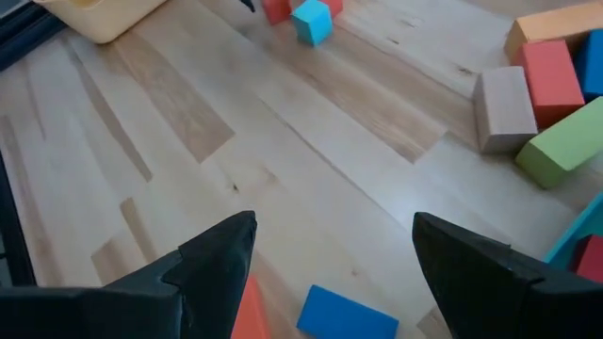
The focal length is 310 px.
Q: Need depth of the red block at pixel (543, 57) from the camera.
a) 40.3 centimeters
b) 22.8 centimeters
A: b
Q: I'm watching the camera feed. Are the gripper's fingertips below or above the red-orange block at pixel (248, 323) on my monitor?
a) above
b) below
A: a
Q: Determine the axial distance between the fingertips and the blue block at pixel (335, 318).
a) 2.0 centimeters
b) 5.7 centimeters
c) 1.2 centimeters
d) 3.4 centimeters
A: b
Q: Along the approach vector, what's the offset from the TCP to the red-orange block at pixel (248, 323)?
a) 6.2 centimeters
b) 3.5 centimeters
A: a
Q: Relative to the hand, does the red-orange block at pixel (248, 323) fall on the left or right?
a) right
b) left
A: b
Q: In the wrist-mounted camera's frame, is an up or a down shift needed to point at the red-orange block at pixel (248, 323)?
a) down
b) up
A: a
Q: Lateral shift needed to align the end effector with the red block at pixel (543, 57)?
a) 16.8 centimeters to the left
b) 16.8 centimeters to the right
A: b
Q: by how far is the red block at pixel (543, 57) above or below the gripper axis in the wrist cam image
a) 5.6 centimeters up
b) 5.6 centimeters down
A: a
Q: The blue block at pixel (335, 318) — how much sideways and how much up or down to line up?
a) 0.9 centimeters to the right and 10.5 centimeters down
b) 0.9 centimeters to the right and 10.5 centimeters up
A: a
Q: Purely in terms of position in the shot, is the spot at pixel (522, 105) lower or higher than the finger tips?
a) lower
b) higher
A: b
